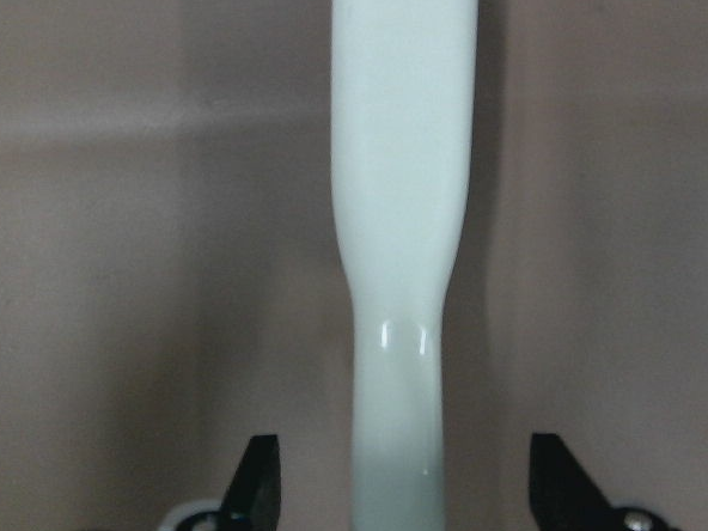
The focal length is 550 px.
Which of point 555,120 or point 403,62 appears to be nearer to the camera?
point 403,62

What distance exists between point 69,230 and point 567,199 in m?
0.184

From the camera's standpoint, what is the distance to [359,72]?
14.8cm

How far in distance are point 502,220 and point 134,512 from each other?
0.582 ft

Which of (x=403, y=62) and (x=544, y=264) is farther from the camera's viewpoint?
(x=544, y=264)

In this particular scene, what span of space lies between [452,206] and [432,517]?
86 millimetres

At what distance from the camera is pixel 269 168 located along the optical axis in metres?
0.205

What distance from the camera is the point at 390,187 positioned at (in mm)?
149

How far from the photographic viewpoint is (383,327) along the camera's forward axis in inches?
5.88

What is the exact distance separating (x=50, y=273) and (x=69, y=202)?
27mm

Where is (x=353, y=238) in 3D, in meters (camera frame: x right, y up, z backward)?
(0.000, 0.007, -0.150)

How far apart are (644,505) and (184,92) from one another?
9.11 inches

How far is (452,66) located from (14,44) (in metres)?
0.164

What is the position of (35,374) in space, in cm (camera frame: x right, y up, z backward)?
(-12.0, -4.1, -21.2)

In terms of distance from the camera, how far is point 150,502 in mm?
213

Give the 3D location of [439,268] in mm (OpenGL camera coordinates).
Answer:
(23, -1, -150)

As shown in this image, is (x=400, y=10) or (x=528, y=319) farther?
(x=528, y=319)

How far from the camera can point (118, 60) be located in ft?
0.670

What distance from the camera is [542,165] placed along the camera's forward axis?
0.663 ft

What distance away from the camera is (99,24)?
8.01 inches

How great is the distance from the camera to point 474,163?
0.203 metres
